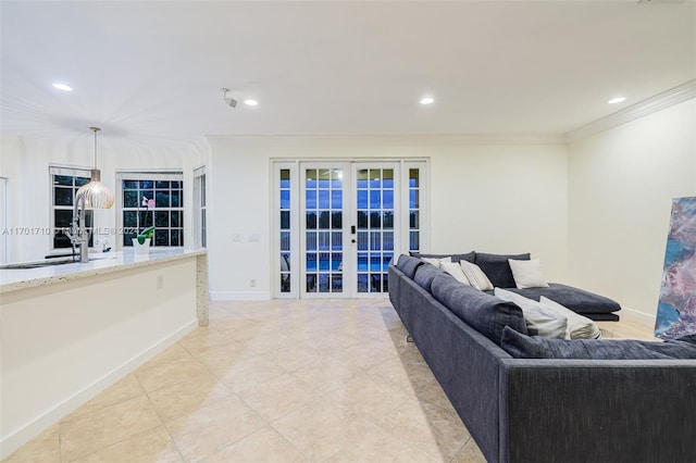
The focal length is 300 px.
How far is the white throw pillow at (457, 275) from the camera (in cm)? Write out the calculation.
Endpoints: (439, 263), (470, 284)
True size ≈ 44.2 cm
Apparent size = √((470 - 439)² + (284 - 263)²) = 37 px
Depth = focal length · true size / apparent size = 300 · 44.2 / 37 = 358.4 cm
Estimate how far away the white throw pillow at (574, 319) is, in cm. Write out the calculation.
Endpoints: (539, 302), (601, 333)
True size ≈ 34.8 cm
Apparent size = √((601 - 539)² + (333 - 302)²) = 69 px
Depth = focal length · true size / apparent size = 300 · 34.8 / 69 = 151.3 cm
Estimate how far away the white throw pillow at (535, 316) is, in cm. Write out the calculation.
Endpoints: (493, 294), (567, 333)
True size ≈ 40.7 cm
Apparent size = √((567 - 493)² + (333 - 294)²) = 84 px
Depth = focal length · true size / apparent size = 300 · 40.7 / 84 = 145.4 cm
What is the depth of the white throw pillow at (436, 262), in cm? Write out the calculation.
Endpoints: (422, 260), (451, 260)
True size ≈ 36.2 cm
Apparent size = 451 - 422 = 29 px
Depth = focal length · true size / apparent size = 300 · 36.2 / 29 = 374.5 cm
